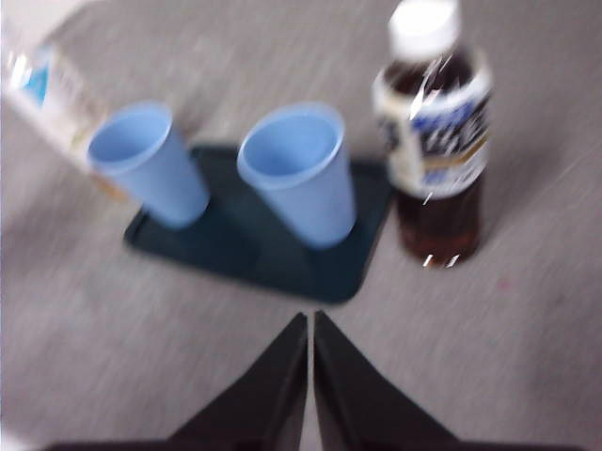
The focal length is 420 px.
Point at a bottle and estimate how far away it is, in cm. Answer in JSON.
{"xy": [431, 93], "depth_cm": 21.8}
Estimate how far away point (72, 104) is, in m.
0.418
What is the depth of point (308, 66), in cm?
55.4
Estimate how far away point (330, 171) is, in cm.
30.4
